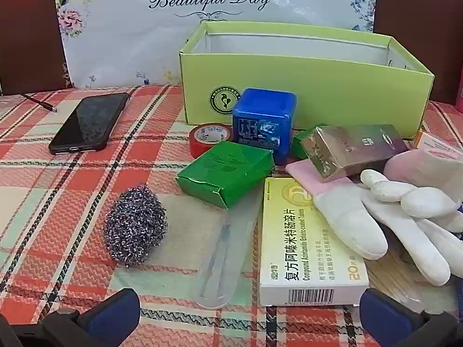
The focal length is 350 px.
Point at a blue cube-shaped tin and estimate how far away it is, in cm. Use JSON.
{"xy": [263, 123], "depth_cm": 30.7}
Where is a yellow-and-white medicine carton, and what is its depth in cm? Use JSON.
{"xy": [307, 246], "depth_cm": 22.3}
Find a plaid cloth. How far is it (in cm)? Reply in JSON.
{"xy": [22, 190], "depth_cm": 29.9}
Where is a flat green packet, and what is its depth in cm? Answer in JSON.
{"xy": [226, 172], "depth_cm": 28.0}
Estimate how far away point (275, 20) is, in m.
0.444
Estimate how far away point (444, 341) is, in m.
0.076
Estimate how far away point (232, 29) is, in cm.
44.9
